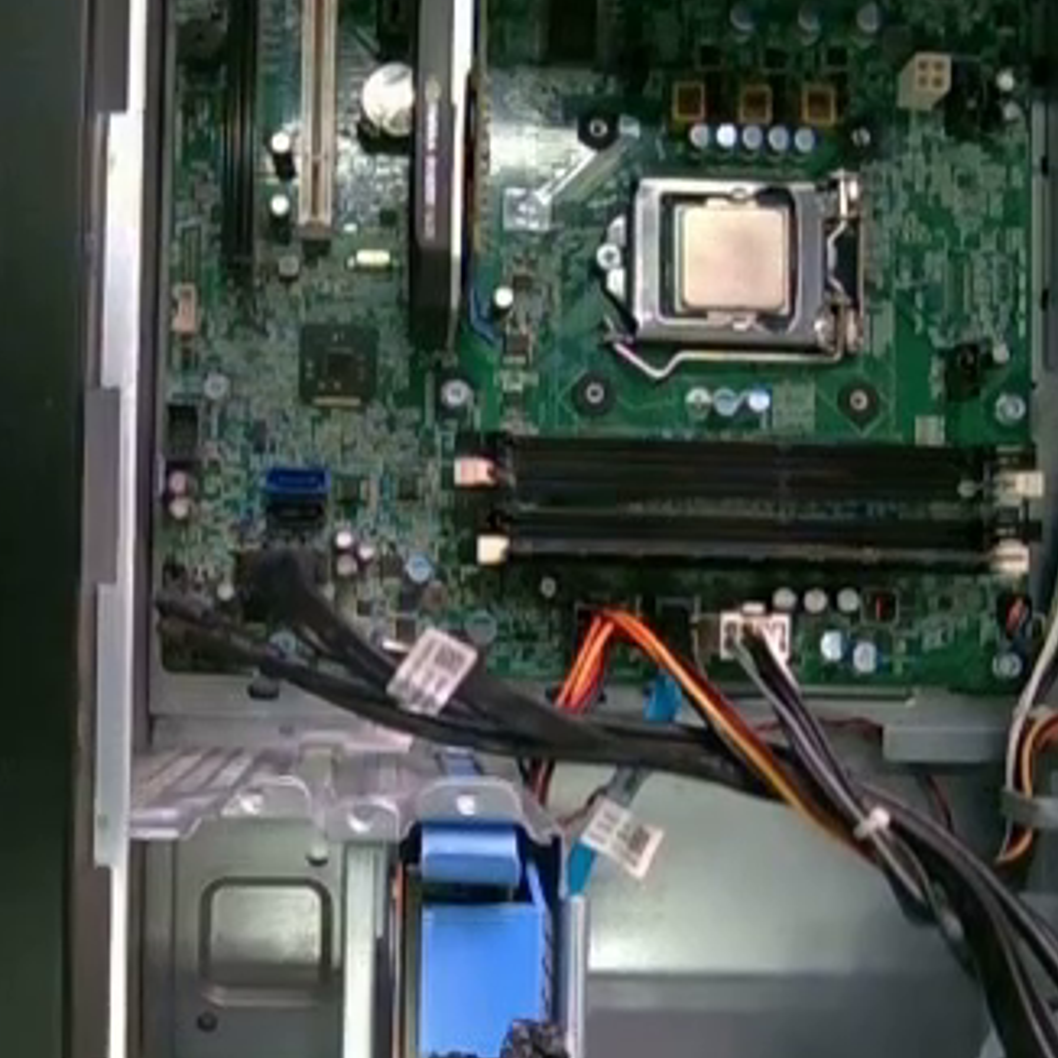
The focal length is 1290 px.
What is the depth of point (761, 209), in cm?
35.8
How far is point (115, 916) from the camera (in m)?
0.204
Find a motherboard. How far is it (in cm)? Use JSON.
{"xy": [598, 199], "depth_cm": 36.1}
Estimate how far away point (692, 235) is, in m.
0.357
